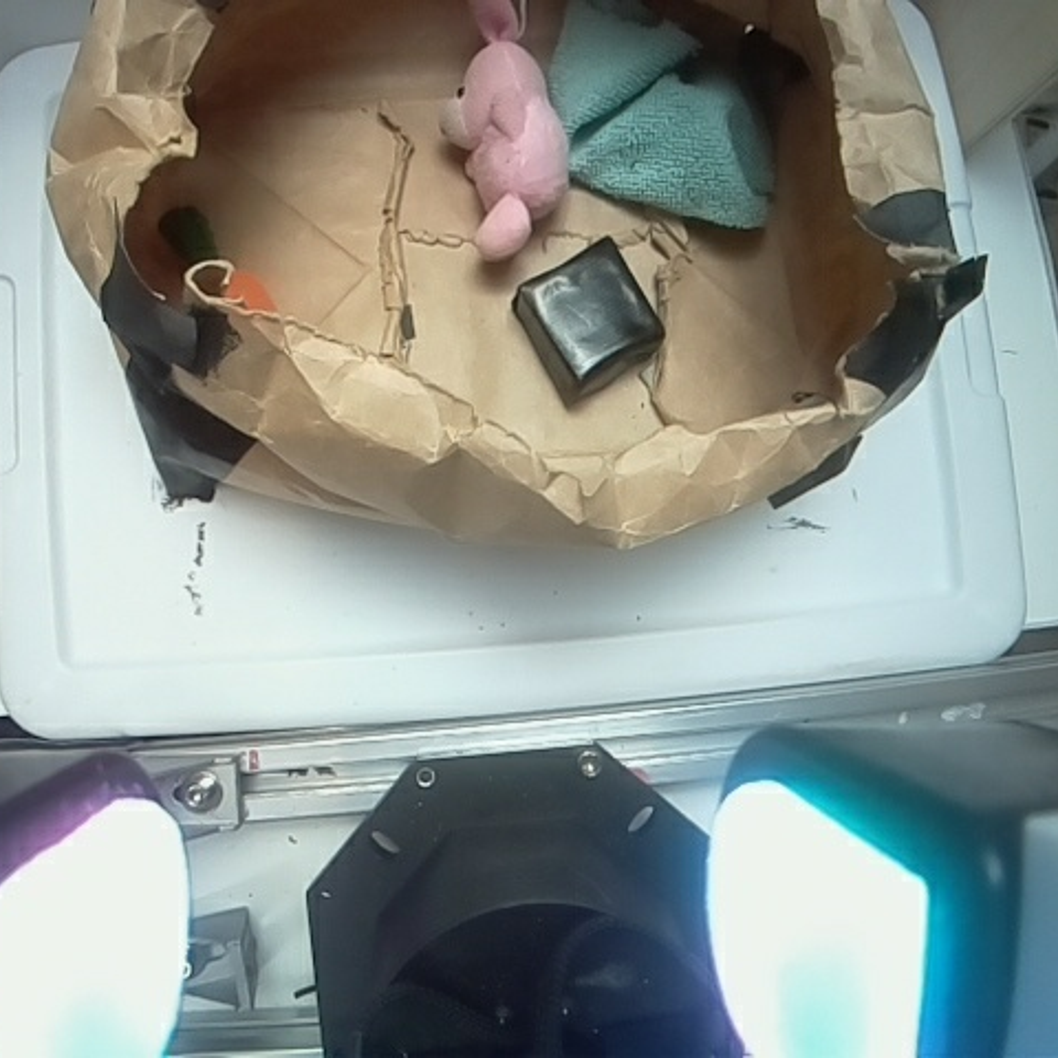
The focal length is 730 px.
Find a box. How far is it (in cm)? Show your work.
Position in the image: (591, 314)
Opposite edges: (558, 267), (619, 375)
Size in pixels = sqrt((619 - 558)^2 + (375 - 267)^2) = 124 px
True size: about 4.8 cm
Distance = focal length * true size / size in pixels = 730 * 4.8 / 124 = 28.3 cm
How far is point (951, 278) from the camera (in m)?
0.168
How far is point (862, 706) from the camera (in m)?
0.284
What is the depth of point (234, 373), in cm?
18.0
